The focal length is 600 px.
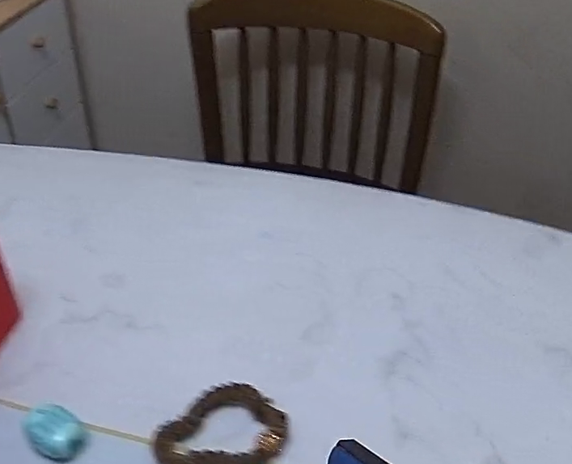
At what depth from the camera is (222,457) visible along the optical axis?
1.077 ft

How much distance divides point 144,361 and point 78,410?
0.06m

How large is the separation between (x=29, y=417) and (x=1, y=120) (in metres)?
0.78

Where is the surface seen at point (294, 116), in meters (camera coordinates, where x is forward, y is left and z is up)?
(1.142, -0.021, 0.218)

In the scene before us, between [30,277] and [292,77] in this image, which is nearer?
[30,277]

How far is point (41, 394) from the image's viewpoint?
1.191ft

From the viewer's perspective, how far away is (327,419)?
1.193ft

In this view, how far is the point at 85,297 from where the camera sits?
0.44m

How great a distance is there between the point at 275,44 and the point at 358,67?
0.15 meters

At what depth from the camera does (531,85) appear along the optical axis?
3.661 ft

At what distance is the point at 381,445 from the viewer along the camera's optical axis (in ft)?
1.15

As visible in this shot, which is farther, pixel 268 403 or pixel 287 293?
pixel 287 293

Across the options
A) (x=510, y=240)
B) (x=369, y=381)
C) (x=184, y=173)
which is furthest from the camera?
(x=184, y=173)

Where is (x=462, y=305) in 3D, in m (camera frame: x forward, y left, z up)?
(0.448, -0.136, -0.052)

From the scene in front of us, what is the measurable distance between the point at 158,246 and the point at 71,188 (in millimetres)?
129

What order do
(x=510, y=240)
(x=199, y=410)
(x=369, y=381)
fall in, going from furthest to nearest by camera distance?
(x=510, y=240), (x=369, y=381), (x=199, y=410)

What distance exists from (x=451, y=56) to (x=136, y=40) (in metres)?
0.64

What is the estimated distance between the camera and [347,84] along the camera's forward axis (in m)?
1.10

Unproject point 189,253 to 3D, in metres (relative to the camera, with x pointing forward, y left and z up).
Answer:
(0.480, 0.077, -0.017)

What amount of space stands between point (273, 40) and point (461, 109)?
0.40 m

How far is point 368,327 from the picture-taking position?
1.398 feet

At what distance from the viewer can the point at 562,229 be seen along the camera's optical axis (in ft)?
4.22

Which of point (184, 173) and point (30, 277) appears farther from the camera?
point (184, 173)
